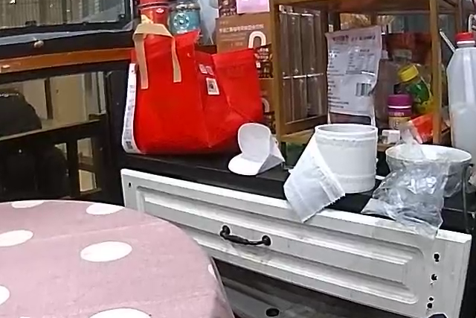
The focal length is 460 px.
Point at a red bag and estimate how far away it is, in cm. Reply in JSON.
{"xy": [188, 97], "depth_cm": 91.4}
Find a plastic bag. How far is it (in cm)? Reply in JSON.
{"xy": [407, 194], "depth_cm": 58.5}
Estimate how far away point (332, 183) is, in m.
0.682
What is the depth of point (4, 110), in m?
1.755
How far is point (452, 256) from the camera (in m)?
0.578
